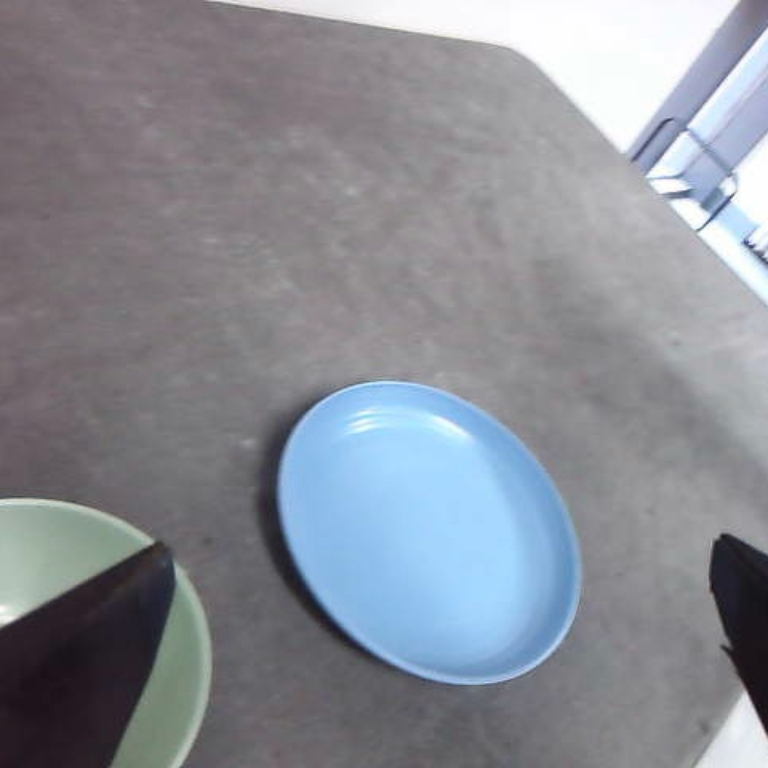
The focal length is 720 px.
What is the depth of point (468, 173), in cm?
79.6
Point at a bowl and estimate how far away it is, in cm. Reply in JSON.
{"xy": [42, 554], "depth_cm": 31.0}
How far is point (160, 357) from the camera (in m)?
0.443
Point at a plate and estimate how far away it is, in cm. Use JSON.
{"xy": [429, 530], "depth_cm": 45.2}
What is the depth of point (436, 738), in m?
0.376
